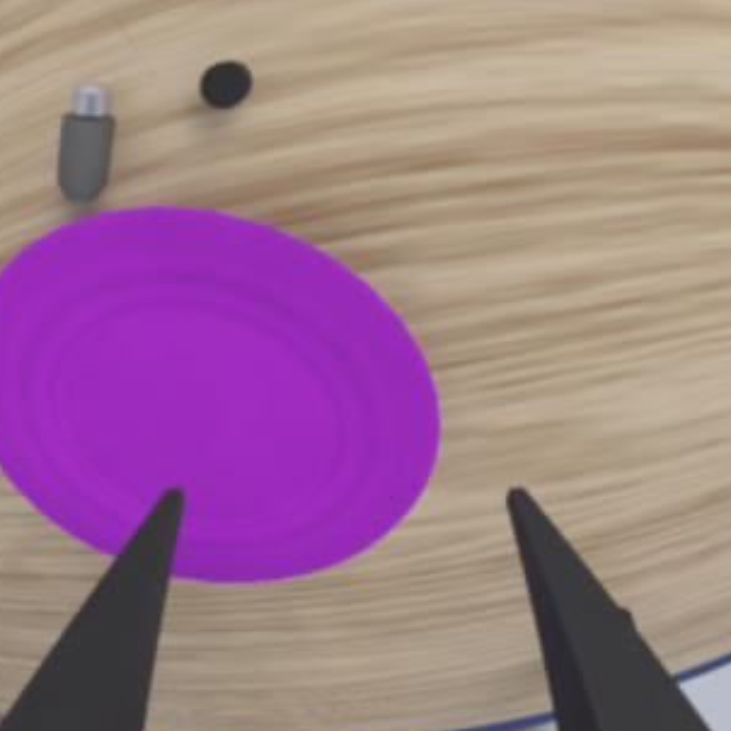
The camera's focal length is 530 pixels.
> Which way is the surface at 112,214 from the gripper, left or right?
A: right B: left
B
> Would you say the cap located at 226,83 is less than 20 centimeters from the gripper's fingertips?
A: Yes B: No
A
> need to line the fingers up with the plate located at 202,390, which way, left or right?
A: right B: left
B
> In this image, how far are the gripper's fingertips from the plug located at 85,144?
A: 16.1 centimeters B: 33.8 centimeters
A
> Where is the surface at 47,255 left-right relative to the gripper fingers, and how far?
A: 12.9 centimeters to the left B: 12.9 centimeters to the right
A
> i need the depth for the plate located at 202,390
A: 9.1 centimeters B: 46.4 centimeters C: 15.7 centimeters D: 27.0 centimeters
D
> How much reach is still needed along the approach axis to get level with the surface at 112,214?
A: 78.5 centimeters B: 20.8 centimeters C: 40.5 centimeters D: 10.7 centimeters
D
